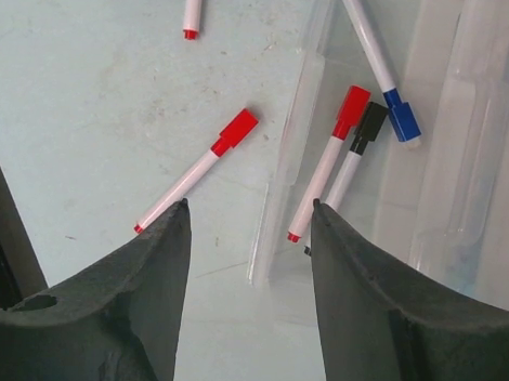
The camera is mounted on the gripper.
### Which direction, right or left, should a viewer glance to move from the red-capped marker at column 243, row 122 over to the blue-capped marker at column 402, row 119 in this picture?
right

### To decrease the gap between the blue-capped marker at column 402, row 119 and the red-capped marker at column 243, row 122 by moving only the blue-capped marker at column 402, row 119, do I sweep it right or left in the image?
left

